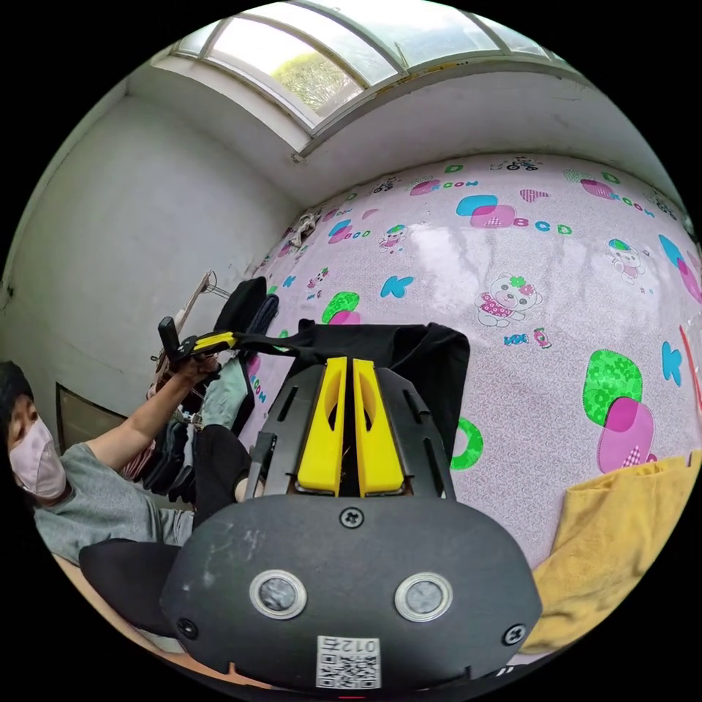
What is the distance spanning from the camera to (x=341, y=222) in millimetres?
1575

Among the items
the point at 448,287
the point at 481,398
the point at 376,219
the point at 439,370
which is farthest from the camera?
the point at 376,219

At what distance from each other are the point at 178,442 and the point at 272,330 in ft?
3.737

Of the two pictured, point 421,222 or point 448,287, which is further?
point 421,222

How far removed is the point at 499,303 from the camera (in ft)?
1.881

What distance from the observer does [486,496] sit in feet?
1.336

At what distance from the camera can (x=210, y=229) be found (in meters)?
1.951

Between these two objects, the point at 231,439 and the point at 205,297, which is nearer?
the point at 231,439

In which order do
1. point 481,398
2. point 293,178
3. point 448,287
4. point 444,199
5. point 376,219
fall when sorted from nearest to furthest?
point 481,398 < point 448,287 < point 444,199 < point 376,219 < point 293,178

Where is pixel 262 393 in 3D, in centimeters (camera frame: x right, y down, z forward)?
(-57.6, 22.5, 124.2)

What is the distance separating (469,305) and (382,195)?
134.4cm

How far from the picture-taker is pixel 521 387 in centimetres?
45.7

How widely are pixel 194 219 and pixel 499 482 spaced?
3.401 metres

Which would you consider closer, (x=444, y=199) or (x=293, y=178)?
(x=444, y=199)

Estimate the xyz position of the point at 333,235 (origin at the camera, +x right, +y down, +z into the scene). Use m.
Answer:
(-0.149, -1.010, 1.527)

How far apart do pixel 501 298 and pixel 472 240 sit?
0.340 metres

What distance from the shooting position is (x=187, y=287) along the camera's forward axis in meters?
2.046

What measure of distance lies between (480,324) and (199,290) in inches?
78.04

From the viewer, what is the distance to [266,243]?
2525 millimetres

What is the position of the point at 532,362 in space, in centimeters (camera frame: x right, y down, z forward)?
(51.5, 1.1, 45.5)

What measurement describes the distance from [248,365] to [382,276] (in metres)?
1.230

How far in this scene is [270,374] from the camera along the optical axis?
1263 millimetres

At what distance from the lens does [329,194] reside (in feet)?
6.748
